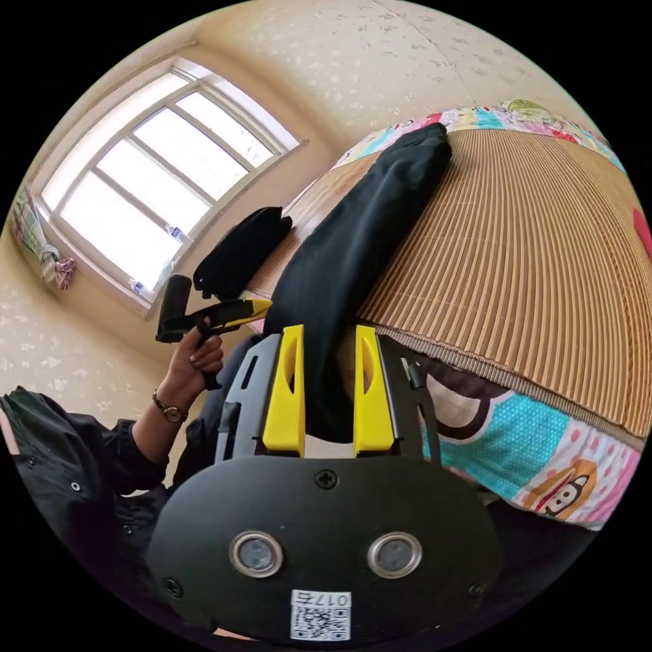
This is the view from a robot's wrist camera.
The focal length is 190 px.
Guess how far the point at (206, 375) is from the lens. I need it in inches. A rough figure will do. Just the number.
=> 11
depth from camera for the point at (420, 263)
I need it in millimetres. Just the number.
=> 186
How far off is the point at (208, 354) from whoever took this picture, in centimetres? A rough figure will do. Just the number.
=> 26
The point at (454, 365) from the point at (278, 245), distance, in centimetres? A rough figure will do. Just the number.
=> 60
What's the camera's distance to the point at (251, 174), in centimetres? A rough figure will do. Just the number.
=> 111
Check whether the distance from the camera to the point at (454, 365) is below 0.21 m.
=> Yes
